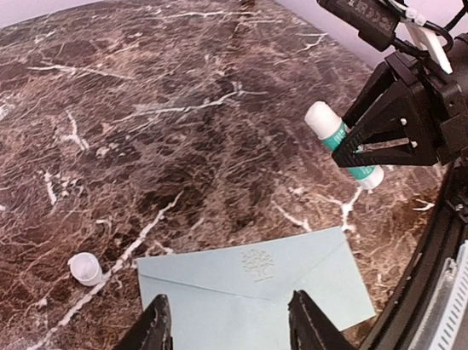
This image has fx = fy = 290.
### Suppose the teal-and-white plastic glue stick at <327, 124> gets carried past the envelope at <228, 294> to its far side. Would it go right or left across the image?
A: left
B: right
A

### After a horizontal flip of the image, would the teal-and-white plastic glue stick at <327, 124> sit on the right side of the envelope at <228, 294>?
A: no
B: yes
A

